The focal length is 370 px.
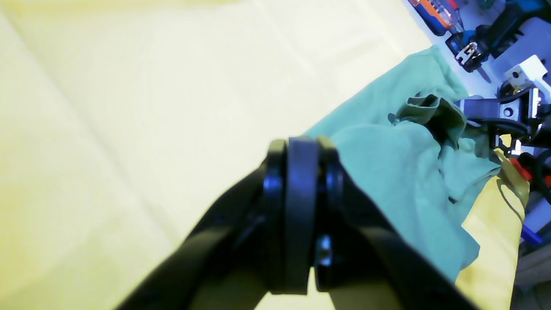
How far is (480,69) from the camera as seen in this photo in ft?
2.653

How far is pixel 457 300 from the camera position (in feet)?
0.190

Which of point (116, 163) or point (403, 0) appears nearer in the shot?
point (116, 163)

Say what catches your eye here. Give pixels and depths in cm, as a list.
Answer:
- cordless drill (529, 6): 70.0 cm

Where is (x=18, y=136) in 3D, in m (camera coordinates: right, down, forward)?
(-0.113, -0.008, 0.167)

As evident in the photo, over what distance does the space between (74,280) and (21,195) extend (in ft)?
0.137

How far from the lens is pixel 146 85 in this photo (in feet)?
0.761

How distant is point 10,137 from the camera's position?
165 millimetres

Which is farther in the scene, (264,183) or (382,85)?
(382,85)

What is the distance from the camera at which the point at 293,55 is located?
1.157 feet

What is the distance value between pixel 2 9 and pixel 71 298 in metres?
0.155

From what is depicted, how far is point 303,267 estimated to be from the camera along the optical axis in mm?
97

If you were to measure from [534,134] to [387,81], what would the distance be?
202 mm

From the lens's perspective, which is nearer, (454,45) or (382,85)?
(382,85)

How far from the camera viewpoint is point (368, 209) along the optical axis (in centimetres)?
8.7

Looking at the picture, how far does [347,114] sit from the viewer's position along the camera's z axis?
1.149 ft

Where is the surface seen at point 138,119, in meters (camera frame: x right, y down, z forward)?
(-0.078, -0.020, 0.215)

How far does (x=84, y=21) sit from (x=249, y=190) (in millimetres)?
194
